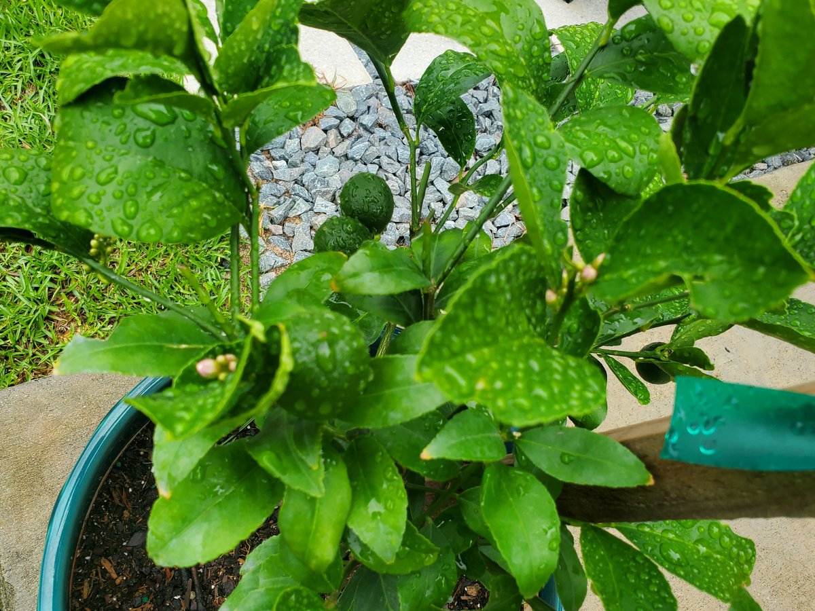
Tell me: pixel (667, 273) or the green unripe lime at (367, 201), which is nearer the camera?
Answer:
pixel (667, 273)
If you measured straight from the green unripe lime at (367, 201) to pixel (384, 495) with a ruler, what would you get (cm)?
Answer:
25.9
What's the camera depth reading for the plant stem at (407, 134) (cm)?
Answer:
59.9
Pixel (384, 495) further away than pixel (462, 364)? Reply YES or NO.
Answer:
YES
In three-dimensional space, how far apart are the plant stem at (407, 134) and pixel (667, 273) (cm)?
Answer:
26.9
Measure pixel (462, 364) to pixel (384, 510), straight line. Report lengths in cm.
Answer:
14.0
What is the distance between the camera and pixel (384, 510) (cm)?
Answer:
47.4
